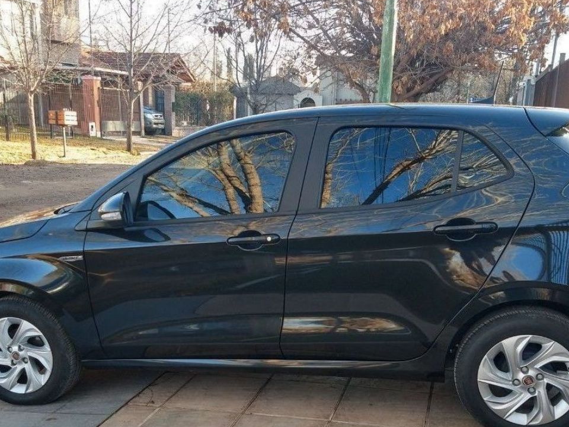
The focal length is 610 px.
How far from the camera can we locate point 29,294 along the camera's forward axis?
3695mm

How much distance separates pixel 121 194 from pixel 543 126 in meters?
2.38

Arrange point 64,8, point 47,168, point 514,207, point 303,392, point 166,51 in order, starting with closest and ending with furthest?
point 514,207 → point 303,392 → point 47,168 → point 166,51 → point 64,8

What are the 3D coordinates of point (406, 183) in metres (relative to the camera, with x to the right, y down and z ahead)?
(0.66, -0.16, 3.32)

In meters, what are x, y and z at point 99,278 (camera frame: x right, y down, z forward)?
(-1.08, 0.38, 3.64)

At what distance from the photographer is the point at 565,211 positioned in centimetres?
306

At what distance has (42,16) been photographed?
68.3 ft

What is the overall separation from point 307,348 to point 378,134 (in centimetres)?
126

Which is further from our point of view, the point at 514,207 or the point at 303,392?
the point at 303,392

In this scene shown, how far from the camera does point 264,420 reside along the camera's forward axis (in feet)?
11.6

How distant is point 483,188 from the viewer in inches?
126

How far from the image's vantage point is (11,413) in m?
3.77

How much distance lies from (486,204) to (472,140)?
0.38 m

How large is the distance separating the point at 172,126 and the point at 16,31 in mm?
12316

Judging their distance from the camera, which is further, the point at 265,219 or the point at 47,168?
the point at 47,168

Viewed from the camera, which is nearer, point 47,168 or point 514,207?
point 514,207

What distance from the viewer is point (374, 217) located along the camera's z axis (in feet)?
10.8

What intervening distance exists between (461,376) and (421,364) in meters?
0.22

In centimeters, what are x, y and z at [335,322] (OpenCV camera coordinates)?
(28, 60, 335)

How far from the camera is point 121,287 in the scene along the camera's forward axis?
3.62m

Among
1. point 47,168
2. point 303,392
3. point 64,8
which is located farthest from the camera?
point 64,8

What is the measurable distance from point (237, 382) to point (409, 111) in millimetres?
2083

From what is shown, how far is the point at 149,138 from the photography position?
2979cm
